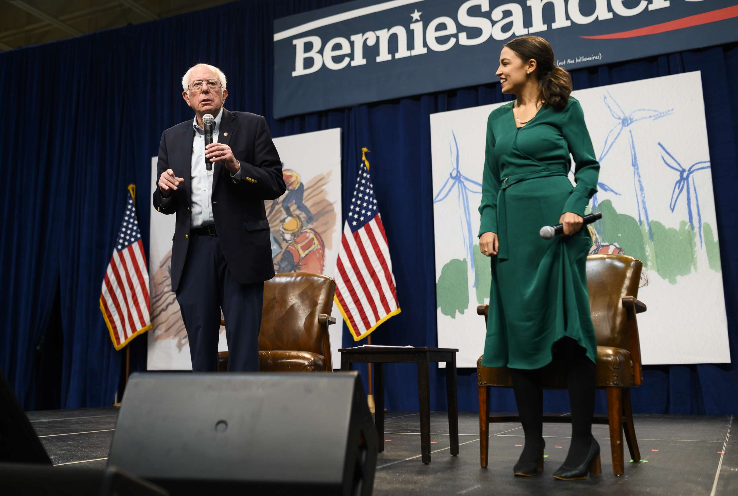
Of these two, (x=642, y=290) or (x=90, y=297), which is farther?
(x=90, y=297)

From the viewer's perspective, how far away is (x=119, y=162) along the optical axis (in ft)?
20.4

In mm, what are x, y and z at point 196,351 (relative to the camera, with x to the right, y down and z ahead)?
(-530, 317, 2051)

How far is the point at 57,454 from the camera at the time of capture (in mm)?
2500

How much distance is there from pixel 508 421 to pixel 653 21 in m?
3.33

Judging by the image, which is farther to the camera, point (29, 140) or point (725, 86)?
point (29, 140)

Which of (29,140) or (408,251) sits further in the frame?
(29,140)

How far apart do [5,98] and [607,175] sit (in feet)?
19.5

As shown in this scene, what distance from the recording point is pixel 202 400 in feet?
3.57

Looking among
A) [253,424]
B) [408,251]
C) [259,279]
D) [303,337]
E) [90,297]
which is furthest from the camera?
[90,297]

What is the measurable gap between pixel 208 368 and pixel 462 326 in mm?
2841

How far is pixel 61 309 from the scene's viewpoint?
20.3ft

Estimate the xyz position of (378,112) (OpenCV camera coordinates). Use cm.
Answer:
(8, -107, 527)

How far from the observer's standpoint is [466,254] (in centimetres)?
473

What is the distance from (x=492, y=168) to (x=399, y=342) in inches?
113

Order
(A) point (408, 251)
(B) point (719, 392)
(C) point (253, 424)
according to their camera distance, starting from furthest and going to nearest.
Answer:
(A) point (408, 251) → (B) point (719, 392) → (C) point (253, 424)

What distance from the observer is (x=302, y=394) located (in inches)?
41.6

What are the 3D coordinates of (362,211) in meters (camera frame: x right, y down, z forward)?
(-0.05, -0.27, 4.91)

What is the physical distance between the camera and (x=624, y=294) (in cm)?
237

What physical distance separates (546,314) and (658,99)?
304 cm

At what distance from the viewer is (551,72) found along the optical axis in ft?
6.84

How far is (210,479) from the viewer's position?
3.36ft

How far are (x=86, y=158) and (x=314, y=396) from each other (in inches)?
237
